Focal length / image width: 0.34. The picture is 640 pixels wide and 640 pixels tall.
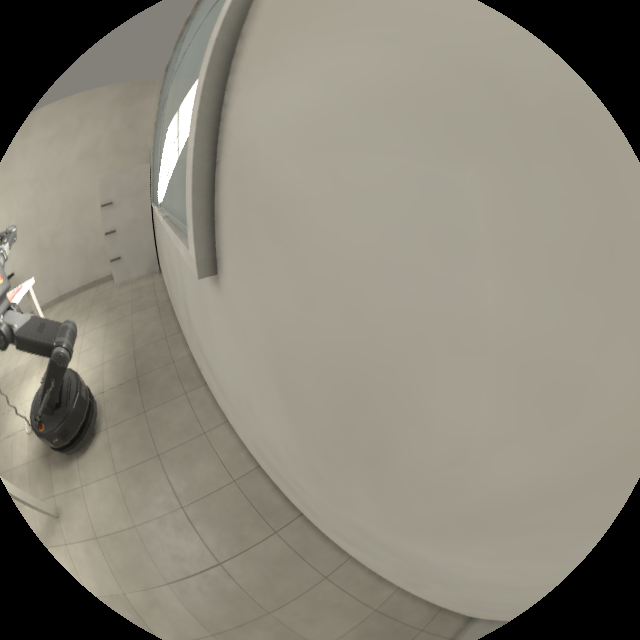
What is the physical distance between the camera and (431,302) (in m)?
0.079

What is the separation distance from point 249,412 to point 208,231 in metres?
0.369

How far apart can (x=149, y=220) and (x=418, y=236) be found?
2.990 metres

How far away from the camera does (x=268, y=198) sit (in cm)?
13.5

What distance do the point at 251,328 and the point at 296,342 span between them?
86 millimetres

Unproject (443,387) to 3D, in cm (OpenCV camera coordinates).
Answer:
(5.8, 3.1, 8.5)

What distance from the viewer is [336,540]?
0.484m

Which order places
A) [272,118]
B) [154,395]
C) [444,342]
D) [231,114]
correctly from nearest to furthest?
1. [444,342]
2. [272,118]
3. [231,114]
4. [154,395]

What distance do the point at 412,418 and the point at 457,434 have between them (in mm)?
28

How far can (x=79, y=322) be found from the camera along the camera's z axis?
4.064 ft

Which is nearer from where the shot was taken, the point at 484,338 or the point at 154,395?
the point at 484,338

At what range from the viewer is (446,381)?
84mm

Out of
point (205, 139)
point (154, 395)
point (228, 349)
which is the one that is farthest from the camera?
point (154, 395)

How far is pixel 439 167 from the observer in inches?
2.21

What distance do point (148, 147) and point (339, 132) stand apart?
3.387 m

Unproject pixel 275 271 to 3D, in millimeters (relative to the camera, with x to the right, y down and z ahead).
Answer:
(-34, -37, 157)

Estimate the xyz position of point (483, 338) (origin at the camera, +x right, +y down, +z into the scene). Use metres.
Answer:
(0.063, 0.007, 0.066)

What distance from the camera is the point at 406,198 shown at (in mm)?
71

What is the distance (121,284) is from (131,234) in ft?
2.169

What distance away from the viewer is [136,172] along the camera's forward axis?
1.382m

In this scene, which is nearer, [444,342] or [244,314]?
[444,342]

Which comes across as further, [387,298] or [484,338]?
[387,298]

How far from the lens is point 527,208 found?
39mm
